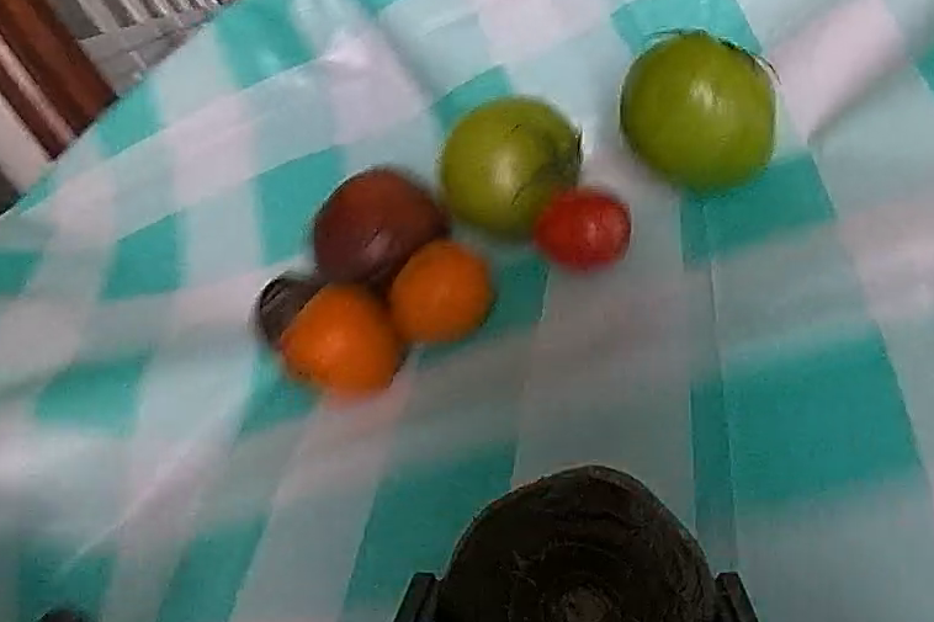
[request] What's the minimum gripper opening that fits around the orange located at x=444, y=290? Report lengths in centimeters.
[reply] 3.9 cm
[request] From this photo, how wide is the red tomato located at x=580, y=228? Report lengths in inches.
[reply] 1.4 in
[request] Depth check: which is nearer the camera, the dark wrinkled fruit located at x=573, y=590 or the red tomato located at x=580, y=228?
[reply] the dark wrinkled fruit
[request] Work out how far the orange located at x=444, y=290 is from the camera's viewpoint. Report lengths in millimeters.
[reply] 282 mm
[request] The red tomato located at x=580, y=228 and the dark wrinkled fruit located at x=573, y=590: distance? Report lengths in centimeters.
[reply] 18.8 cm
